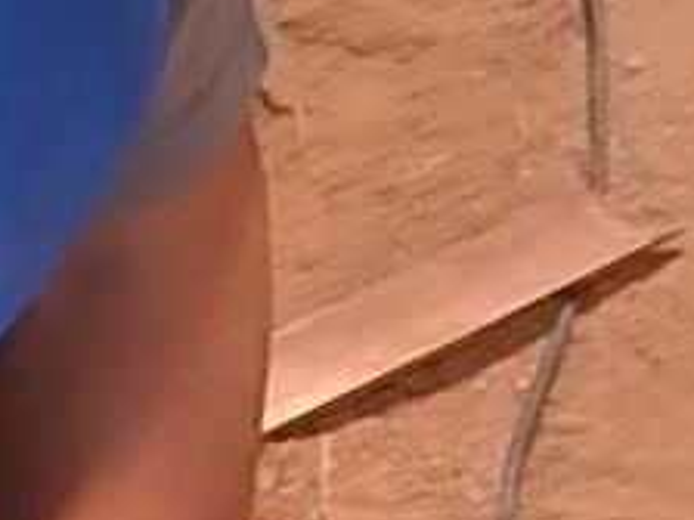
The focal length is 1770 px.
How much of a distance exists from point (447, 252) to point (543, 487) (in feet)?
0.374

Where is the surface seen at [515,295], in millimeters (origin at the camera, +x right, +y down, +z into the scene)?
(71, 16, 767)

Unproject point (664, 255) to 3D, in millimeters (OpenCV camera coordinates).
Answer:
(139, -1, 805)

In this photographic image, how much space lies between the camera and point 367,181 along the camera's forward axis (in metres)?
0.812

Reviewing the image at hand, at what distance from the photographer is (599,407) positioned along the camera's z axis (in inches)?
29.60

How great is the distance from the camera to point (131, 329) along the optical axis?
0.421m

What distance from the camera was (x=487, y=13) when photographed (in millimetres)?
899

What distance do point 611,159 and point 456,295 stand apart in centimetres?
12.3

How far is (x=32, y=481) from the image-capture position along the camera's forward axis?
42.6 cm

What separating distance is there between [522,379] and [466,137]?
131 mm

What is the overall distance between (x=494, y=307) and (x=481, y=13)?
0.197m

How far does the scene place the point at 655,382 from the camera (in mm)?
764

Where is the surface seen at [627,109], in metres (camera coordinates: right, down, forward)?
(0.130, -0.070, 0.856)

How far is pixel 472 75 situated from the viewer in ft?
2.867

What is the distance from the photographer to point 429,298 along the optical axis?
759 millimetres

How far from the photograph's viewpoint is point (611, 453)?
28.98 inches
